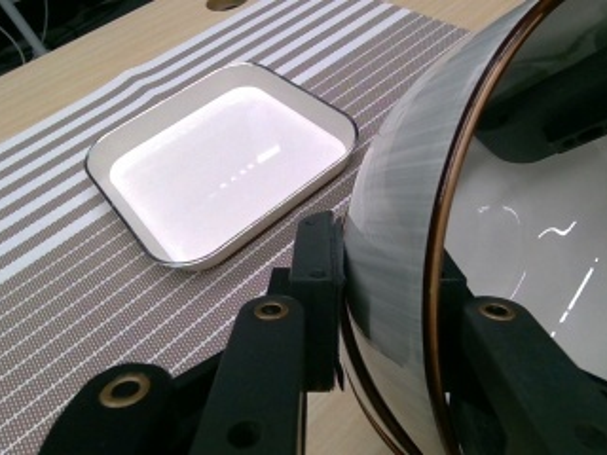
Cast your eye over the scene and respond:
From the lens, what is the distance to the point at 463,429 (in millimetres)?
68

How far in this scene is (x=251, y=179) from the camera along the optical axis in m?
0.276

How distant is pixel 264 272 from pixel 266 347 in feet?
0.561

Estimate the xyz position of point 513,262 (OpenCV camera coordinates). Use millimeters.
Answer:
(78, 13, 148)

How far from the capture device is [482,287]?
14.5cm

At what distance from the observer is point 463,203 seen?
0.453 feet

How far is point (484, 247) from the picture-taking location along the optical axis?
14.4cm

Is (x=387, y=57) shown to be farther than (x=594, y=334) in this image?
Yes

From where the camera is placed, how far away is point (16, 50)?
5.857 ft

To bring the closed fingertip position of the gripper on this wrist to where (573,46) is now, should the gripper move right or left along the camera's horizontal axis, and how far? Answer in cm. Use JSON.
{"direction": "right", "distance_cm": 4.4}

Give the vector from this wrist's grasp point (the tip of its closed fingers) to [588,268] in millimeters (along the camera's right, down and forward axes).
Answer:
(91, 8, 35)

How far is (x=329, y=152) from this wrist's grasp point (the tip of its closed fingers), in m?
0.176

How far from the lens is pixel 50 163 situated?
32.7 cm

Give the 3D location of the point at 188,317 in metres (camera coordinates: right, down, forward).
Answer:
(-0.061, 0.048, 0.224)

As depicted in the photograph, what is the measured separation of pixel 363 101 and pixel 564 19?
230mm

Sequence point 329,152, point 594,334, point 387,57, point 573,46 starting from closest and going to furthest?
point 573,46
point 594,334
point 329,152
point 387,57

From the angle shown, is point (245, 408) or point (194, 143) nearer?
point (245, 408)

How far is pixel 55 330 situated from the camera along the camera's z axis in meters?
0.234

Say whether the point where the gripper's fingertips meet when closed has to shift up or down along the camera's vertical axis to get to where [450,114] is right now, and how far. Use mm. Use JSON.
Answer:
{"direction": "up", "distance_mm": 27}

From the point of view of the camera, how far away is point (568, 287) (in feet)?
0.491

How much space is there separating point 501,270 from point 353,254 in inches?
3.42

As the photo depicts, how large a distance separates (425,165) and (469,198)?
0.075 meters

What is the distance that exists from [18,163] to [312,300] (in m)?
0.349

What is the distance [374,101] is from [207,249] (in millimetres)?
164

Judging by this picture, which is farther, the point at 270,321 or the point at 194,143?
the point at 194,143

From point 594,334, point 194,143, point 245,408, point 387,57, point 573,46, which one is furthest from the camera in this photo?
point 387,57

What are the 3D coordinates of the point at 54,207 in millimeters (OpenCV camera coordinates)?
(-175, -14, 296)
